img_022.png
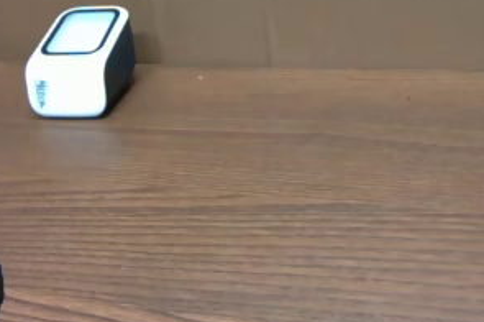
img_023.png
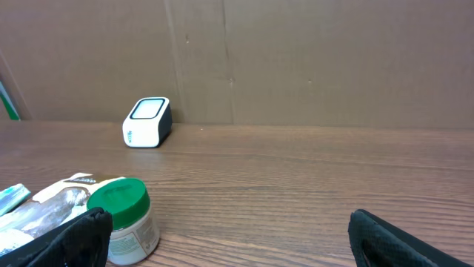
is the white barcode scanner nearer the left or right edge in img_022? left
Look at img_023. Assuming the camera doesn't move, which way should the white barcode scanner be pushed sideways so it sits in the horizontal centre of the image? right
